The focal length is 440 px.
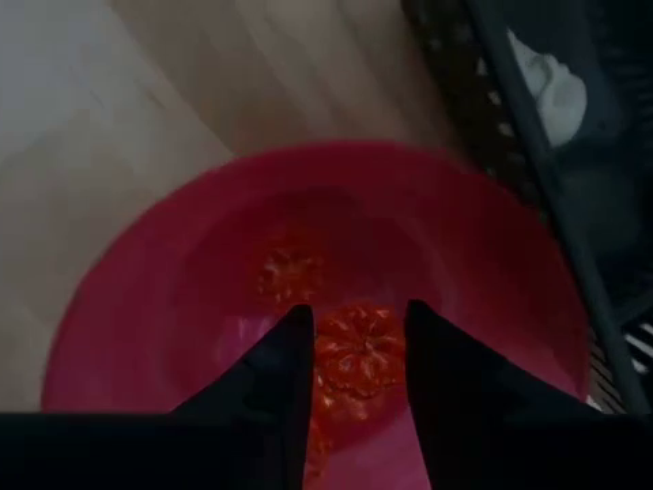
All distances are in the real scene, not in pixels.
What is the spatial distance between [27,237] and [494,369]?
116 mm

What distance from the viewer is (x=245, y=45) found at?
0.12 metres

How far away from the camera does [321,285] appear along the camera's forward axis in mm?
125

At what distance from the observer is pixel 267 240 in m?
0.12

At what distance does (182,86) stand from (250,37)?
0.071 feet

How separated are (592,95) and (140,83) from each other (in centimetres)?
12.9

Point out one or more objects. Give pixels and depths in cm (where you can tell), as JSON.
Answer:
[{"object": "orange pumpkin trinket", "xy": [358, 350], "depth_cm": 12.9}, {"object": "bowl", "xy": [144, 300]}]

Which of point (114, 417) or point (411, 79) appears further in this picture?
point (411, 79)

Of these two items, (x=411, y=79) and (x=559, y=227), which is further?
(x=411, y=79)

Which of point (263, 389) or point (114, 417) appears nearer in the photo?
point (114, 417)

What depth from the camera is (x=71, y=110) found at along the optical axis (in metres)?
0.11

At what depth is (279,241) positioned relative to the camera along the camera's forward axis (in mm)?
119

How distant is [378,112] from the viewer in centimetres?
12.6

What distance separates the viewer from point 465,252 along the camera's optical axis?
11.1cm

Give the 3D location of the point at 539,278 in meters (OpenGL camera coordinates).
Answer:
(0.049, -0.008, -0.104)

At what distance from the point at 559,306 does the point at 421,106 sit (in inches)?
2.53

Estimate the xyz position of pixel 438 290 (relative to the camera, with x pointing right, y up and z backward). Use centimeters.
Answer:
(3.0, -1.2, -12.3)

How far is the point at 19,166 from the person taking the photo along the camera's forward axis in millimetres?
110
